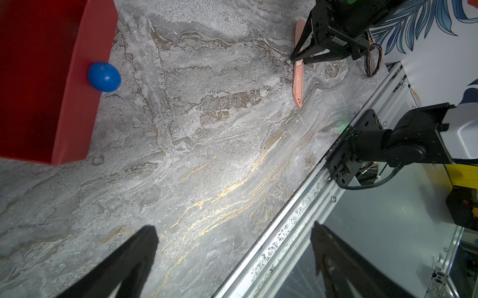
In the gripper frame, the vertical correction needed to align with the open red drawer located at (77, 103) is 4.4 cm up.
Relative to the gripper, the open red drawer located at (77, 103) is on the left.
The axial distance from the jaws to the open red drawer located at (77, 103) is 10.3 cm.
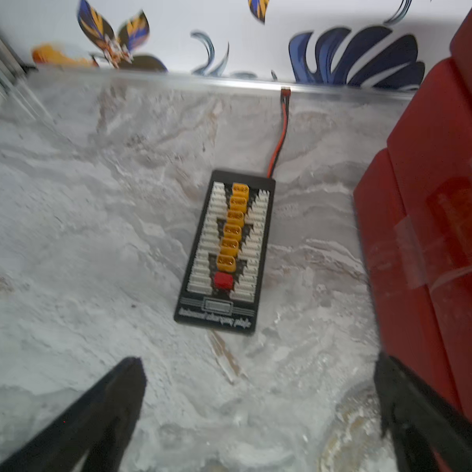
Relative to the gripper, the black charging board located at (228, 249) is on the left.
The axial distance from the jaws to the black charging board located at (228, 249) is 13.6 cm.
